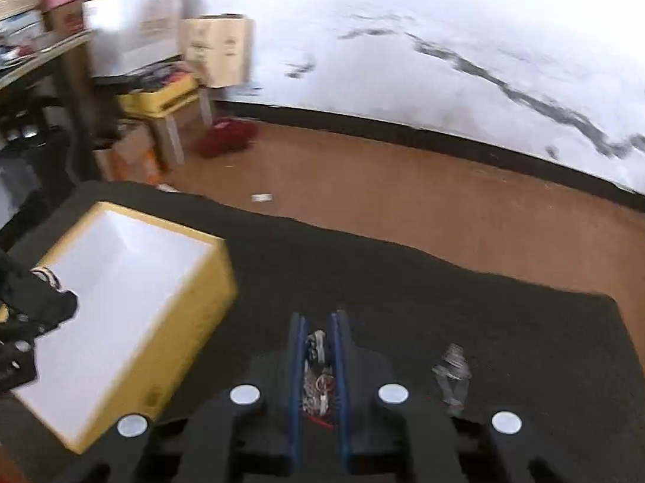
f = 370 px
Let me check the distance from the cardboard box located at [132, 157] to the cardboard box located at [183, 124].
0.311 meters

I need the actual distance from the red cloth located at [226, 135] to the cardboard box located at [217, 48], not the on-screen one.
0.408 meters

